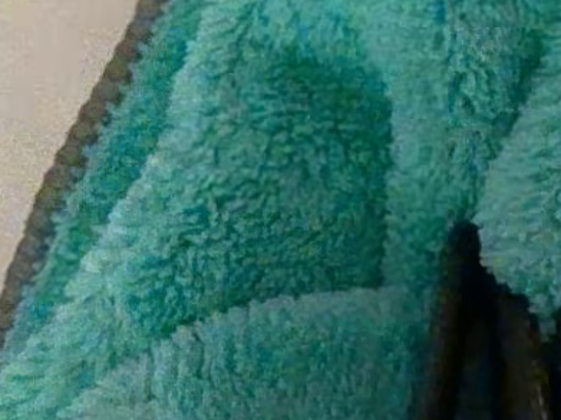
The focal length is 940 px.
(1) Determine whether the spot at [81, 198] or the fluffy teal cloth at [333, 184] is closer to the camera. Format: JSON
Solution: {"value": "fluffy teal cloth at [333, 184]"}
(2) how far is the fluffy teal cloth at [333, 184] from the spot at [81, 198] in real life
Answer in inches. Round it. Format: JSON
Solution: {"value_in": 2}
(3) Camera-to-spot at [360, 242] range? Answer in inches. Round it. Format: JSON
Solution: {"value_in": 5}
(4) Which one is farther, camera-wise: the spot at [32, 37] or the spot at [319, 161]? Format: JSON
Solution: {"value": "spot at [32, 37]"}
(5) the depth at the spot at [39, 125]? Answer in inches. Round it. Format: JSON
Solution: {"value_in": 8}
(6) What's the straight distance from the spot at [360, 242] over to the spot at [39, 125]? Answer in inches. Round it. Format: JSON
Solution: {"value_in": 4}
